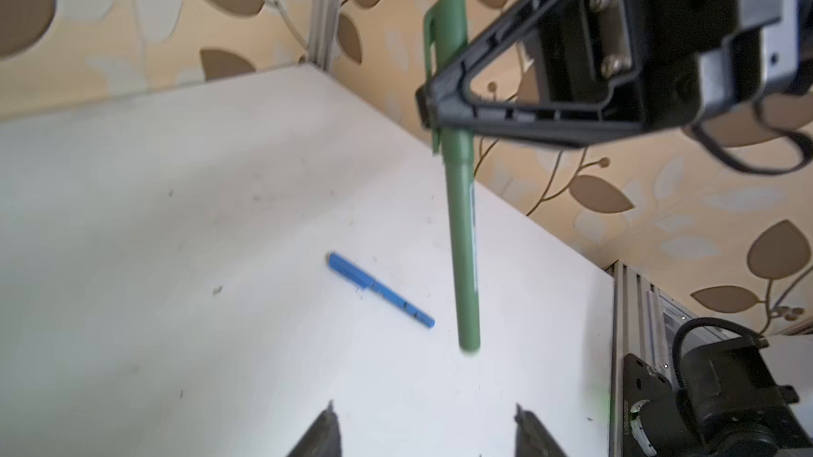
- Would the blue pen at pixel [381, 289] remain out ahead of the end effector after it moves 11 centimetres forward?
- Yes
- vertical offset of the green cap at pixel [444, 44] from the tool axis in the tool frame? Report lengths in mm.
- 100 millimetres up
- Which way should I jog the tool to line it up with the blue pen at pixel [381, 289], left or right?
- Left
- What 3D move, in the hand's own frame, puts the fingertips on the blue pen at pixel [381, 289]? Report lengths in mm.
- 49 millimetres left, 106 millimetres down and 236 millimetres forward
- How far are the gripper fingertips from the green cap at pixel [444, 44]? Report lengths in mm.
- 125 millimetres
